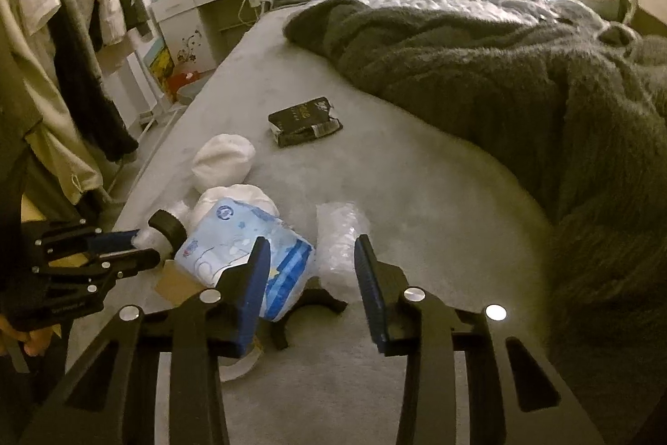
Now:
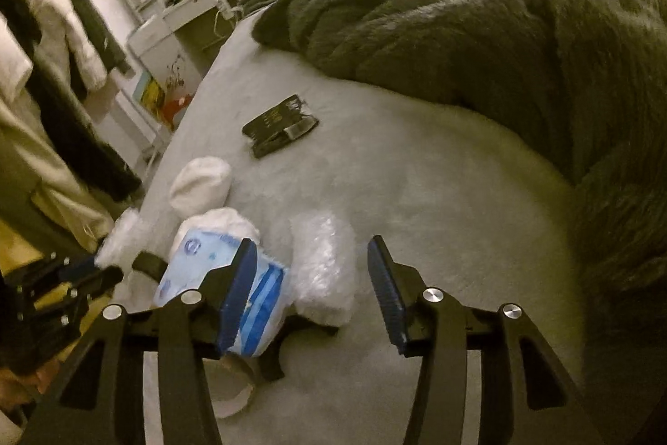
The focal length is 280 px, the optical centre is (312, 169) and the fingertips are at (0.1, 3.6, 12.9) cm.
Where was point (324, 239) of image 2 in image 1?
[351, 226]
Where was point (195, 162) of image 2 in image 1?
[223, 136]
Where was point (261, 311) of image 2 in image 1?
[287, 280]
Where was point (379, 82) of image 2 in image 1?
[402, 104]
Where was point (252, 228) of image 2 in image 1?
[275, 208]
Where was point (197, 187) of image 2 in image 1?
[223, 160]
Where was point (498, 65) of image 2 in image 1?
[513, 115]
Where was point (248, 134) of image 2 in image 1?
[274, 122]
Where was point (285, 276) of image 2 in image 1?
[312, 253]
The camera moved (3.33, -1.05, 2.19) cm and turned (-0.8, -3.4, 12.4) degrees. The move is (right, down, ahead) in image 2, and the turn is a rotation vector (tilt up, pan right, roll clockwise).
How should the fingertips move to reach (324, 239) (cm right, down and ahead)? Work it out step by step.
Same point in image 1: (351, 226)
Lens distortion: small
Without the rotation = (351, 226) rotated by (0.8, 3.4, -12.4) degrees = (379, 211)
Parallax in x = 379 - 324 = 55 px
Pixels from centre = 379 - 312 = 67 px
Depth = (focal length * move right - pixels from centre * move ahead) / parallax = (280 * 3.33 - 67 * 2.19) / 55 = (932.4 - 146.73) / 55 = 785.67 / 55 = 14.3 cm
Right of the camera = (x - centre x) * depth / focal length = (324 - 312) * 14.3 / 280 = 0.6 cm
Down from the camera = (y - centre y) * depth / focal length = (239 - 169) * 14.3 / 280 = 3.6 cm
Offset = (right, down, depth) - fingertips = (0.6, 3.6, 14.3) - (0.1, 3.6, 12.9) = (0.5, 0.0, 1.4) cm
Between the fingers? maybe
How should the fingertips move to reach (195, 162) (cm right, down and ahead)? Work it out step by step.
Same point in image 1: (223, 136)
Lens distortion: too large to triangulate
Depth by eye ~ 24.3 cm
Right of the camera ~ -10.9 cm
Down from the camera ~ -0.7 cm
Offset = (right, down, depth) - fingertips = (-10.9, -0.7, 24.3) - (0.1, 3.6, 12.9) = (-11.0, -4.3, 11.4) cm
Between the fingers? no
